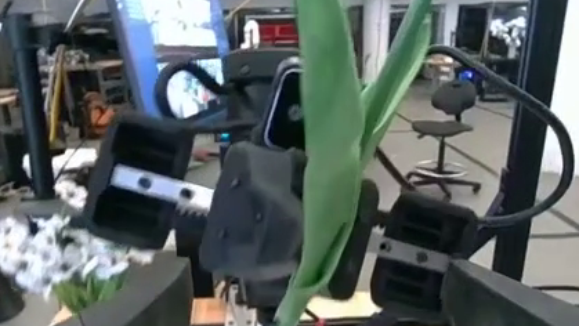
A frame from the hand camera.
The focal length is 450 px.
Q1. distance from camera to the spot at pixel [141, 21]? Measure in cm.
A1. 92.5 centimetres, roughly.

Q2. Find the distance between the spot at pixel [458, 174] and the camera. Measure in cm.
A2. Estimated at 401.0 centimetres.

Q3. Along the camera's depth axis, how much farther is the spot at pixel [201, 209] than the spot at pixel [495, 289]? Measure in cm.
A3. 13.0 centimetres behind.

